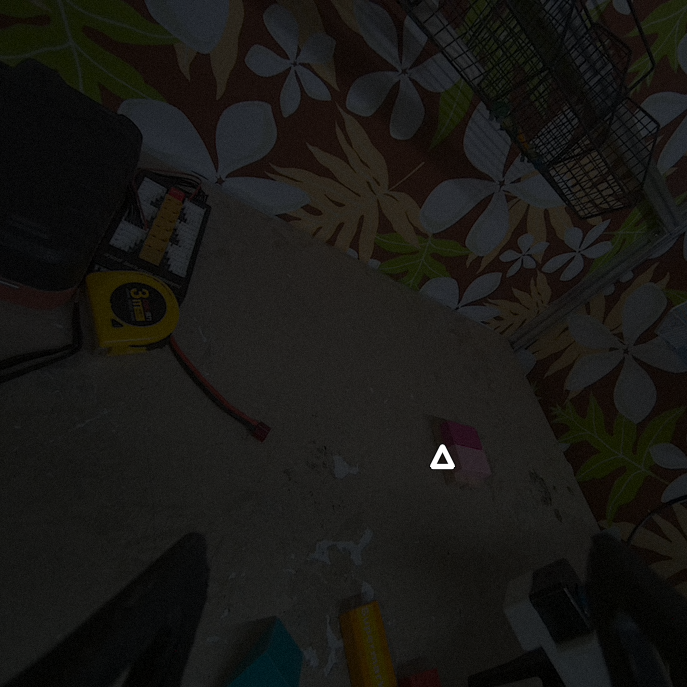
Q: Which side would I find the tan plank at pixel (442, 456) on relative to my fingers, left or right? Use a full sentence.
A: For alignment with the tan plank at pixel (442, 456), the direction of travel is right.
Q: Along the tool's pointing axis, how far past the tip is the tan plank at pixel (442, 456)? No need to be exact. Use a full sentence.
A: The remaining forward travel before the fingers are even with the tan plank at pixel (442, 456) is 0.30 m.
